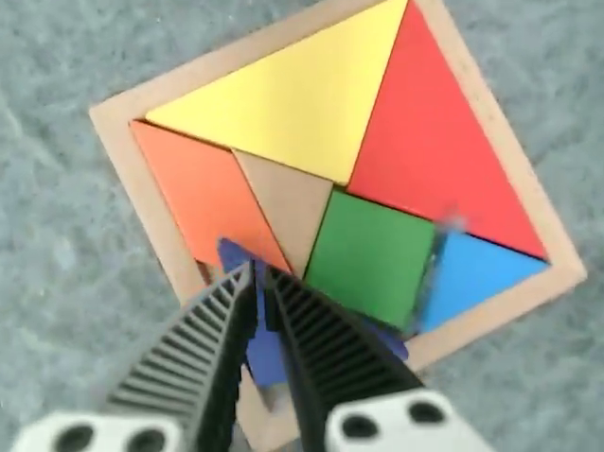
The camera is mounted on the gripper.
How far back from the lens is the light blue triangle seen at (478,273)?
0.135 m or so.

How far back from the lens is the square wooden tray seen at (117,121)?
0.137 m or so.

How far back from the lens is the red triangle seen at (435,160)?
0.138 m or so.

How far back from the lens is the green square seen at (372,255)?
0.135 m or so.

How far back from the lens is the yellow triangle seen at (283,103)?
0.138 m or so.

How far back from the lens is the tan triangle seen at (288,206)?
0.136 m or so.

